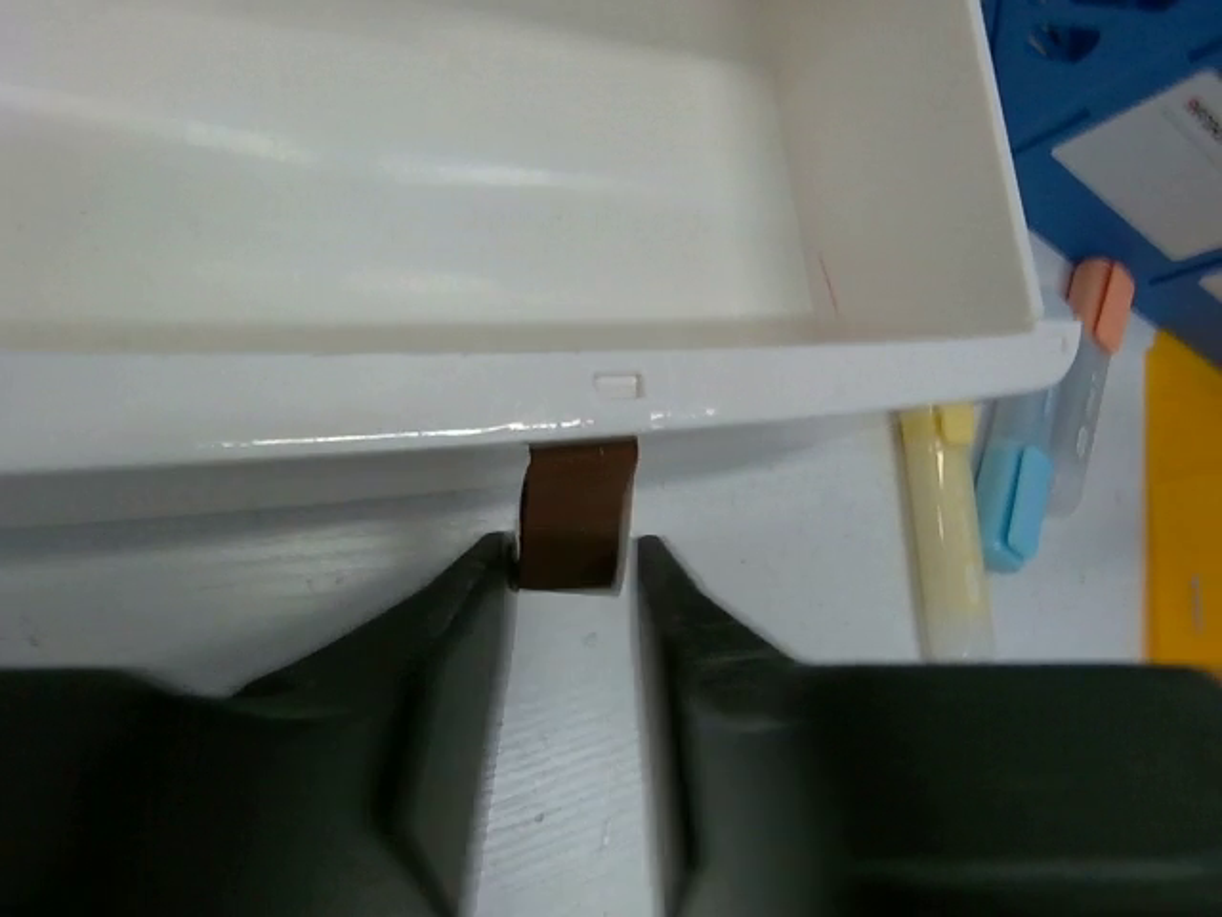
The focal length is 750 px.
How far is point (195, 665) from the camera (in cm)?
15.1
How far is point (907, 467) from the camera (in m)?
0.254
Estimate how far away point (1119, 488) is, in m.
0.318
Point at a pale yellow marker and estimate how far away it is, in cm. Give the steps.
Position in the image: (957, 619)
Edge pixels: (913, 536), (978, 531)
Span in the image = sqrt((978 - 913)^2 + (536 - 531)^2) = 65 px
True span: about 2.2 cm
Distance = focal length * true span / span in the image = 750 * 2.2 / 65 = 25.4 cm
